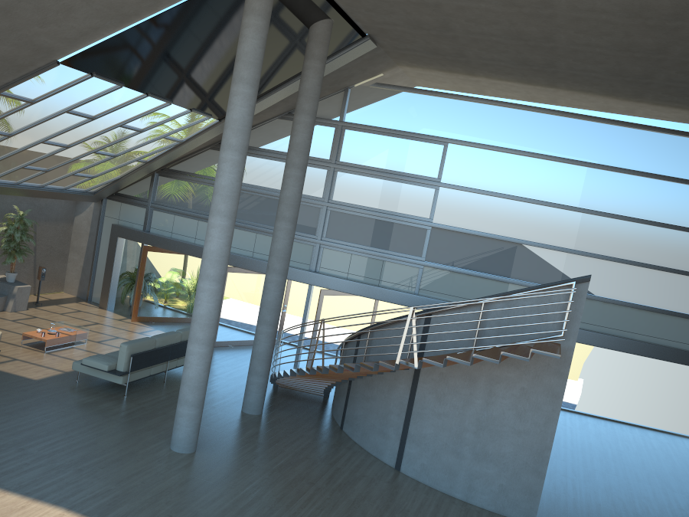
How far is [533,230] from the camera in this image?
577 inches

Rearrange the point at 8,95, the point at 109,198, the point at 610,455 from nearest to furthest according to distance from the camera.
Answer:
1. the point at 8,95
2. the point at 610,455
3. the point at 109,198

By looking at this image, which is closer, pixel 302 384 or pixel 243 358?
pixel 302 384

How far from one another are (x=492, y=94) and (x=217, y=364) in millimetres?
8934

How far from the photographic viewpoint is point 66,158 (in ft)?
47.8

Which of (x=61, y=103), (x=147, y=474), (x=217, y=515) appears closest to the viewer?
(x=217, y=515)

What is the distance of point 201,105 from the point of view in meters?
13.7

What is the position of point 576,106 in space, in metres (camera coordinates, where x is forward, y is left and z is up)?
(15.71, -5.34, 3.49)

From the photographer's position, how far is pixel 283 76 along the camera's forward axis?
531 inches

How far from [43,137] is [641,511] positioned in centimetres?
1249

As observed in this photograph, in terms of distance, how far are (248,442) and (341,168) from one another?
707 centimetres

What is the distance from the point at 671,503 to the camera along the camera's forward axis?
11.5 meters

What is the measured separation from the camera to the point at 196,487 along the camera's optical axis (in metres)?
8.78

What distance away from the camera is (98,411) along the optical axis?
1076cm

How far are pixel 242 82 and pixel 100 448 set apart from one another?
5434mm

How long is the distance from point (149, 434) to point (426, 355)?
437cm

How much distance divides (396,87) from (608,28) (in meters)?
5.94

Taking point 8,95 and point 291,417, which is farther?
point 291,417

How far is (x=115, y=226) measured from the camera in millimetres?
17884

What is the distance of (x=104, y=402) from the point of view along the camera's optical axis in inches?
441

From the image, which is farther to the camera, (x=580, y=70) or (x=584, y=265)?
(x=584, y=265)

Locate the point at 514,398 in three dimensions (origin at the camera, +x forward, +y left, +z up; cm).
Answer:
(963, -242, -200)

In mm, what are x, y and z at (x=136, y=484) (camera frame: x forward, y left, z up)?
(8556, 2633, -2862)
